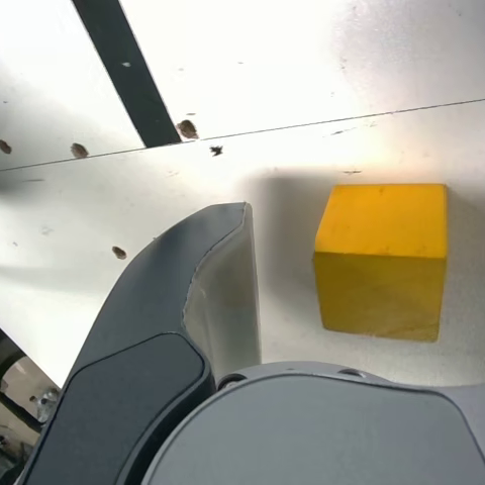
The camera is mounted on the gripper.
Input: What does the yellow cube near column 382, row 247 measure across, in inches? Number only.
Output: 1.5
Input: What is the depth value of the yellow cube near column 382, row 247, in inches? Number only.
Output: 4.8
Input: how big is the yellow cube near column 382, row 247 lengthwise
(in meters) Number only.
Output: 0.054
